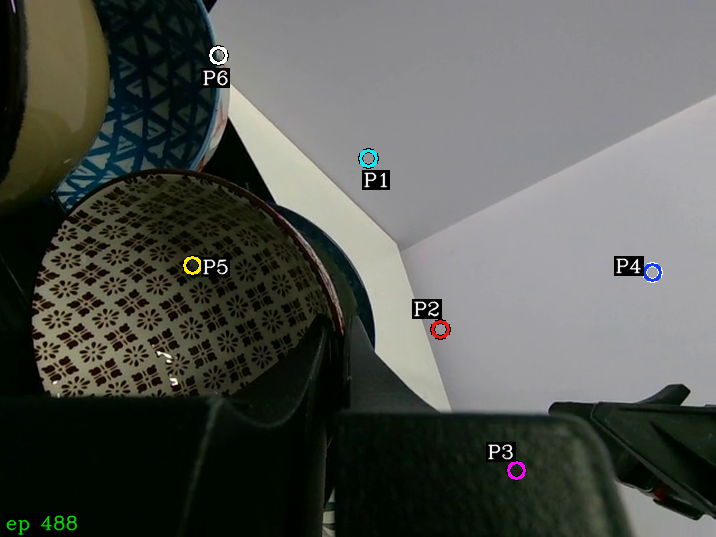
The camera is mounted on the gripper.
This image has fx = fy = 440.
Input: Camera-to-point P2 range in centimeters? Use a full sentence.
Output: The z-distance from the camera to point P2 is 89.7 cm.
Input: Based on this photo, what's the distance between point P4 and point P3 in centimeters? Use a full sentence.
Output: The real-world distance between point P4 and point P3 is approximately 87.3 cm.
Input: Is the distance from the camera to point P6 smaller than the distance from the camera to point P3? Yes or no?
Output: no
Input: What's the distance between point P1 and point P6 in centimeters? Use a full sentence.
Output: The distance from point P1 to point P6 is 57.5 cm.
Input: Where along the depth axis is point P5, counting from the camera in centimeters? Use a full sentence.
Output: The estimated depth of point P5 from the camera is 17.8 cm.
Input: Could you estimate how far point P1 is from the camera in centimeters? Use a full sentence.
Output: Point P1 is at a depth of 73.5 cm.
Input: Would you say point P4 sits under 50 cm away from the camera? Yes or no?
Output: no
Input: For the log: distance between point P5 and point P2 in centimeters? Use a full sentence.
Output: distance from point P5 to point P2 is roughly 76.7 cm
